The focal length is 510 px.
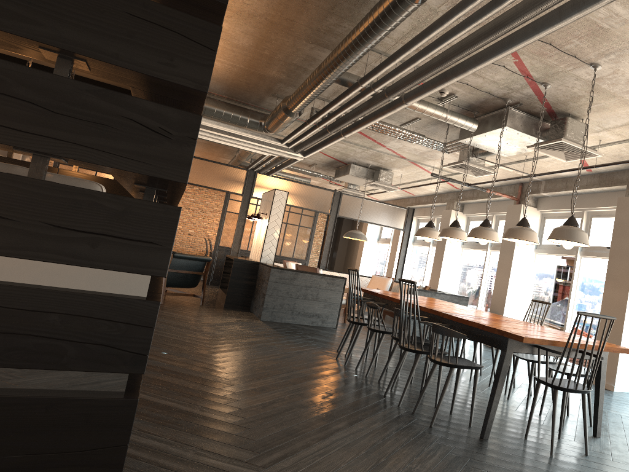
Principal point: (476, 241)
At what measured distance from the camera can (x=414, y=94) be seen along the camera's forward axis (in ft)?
15.6

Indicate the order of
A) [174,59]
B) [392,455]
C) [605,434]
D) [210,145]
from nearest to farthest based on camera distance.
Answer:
[174,59] < [392,455] < [605,434] < [210,145]

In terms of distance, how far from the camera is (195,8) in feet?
7.33

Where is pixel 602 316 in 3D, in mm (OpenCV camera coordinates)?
(921, 550, 3717)

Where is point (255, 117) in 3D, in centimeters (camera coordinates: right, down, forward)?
(-320, -178, 738)

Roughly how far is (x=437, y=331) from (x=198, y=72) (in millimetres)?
2461

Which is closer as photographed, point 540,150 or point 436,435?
point 436,435

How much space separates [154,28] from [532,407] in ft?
10.9

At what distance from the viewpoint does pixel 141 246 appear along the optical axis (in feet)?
6.58

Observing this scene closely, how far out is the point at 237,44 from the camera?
208 inches

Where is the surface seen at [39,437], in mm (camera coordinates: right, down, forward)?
(-1587, 712, 1856)

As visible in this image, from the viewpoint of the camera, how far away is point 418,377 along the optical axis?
5.52m

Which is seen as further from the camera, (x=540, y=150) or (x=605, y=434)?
(x=540, y=150)

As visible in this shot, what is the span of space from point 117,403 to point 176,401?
158cm

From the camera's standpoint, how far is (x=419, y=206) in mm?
13741

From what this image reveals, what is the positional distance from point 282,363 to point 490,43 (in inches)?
141

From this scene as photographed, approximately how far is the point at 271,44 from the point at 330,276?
13.1ft

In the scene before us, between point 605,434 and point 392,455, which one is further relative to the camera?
point 605,434

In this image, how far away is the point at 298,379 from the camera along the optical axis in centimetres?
451

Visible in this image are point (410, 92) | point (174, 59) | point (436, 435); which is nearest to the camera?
point (174, 59)

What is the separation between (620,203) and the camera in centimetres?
733

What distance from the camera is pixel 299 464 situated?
270 cm

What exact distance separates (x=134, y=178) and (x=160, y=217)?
1.20ft
